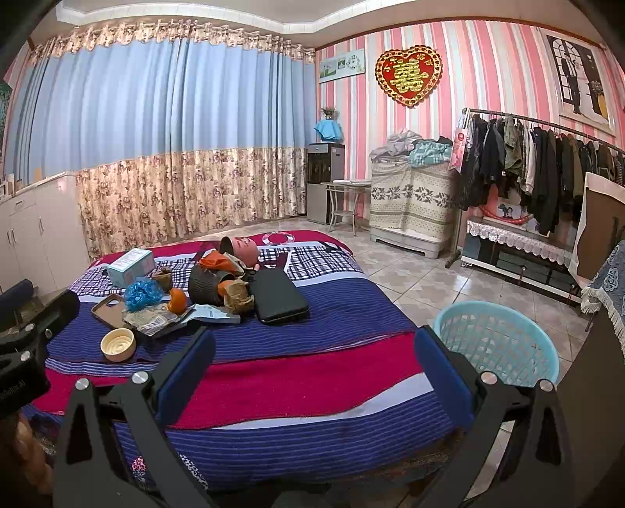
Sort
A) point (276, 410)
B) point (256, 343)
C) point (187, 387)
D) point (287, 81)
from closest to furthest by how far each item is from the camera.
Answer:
1. point (187, 387)
2. point (276, 410)
3. point (256, 343)
4. point (287, 81)

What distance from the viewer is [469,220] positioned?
1713 mm

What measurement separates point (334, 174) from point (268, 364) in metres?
2.857

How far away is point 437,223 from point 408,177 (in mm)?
471

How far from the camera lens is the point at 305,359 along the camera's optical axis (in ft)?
0.907

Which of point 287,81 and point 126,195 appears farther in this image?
point 287,81

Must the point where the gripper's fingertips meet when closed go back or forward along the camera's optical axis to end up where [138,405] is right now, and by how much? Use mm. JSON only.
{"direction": "back", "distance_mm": 84}

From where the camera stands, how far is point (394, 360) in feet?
0.891

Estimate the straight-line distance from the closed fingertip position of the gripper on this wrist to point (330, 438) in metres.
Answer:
0.146

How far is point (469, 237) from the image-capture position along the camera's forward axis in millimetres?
1736

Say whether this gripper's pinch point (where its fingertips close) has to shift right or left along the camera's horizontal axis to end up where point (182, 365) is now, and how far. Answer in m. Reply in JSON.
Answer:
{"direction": "left", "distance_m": 0.049}

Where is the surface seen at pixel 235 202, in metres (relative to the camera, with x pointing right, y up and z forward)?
(-0.920, 0.644, 2.702)

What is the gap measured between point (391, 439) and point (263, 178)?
2.970 metres

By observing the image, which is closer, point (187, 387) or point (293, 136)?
point (187, 387)

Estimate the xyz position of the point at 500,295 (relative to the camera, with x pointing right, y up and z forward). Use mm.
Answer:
(1353, -278, 1336)

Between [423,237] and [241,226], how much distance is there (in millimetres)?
2055

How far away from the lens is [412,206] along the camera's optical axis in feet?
6.426

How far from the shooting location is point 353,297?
413 millimetres

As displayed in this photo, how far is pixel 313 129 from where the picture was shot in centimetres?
303.9

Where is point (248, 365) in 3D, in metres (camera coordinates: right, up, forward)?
(-0.078, -0.131, 0.261)

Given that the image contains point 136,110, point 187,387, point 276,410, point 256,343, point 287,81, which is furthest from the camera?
point 287,81

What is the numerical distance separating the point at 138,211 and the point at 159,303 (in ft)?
7.302

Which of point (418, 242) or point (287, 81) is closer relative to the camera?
point (418, 242)

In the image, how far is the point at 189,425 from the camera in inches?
6.86

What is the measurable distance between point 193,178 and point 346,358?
8.394 feet

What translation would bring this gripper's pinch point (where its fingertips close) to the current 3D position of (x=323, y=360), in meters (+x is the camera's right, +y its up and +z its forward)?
(0.011, -0.090, 0.147)

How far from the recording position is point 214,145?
2.290 metres
